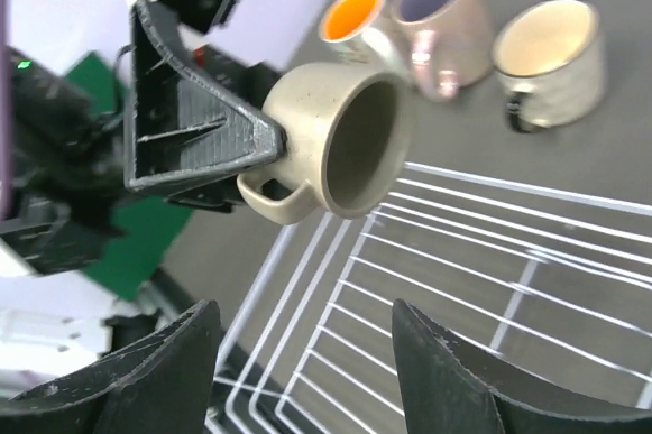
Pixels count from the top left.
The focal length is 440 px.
1. Imagine wiping the image blank with a sideways stroke beginning at the left border. Does the handle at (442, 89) vanish ahead of the centre point?
no
2. If you counted objects on each side of the photo's vertical midline, which side's count, right or left, would leave out the handle?
left
3. With two side-by-side cameras at this spot, which would have the smaller pixel offset between views: the cup or the handle?
the handle
4. If the true camera distance of the cup were mistakenly recorded as the distance of the handle, would the recorded value for the handle be too low or too high?
too low
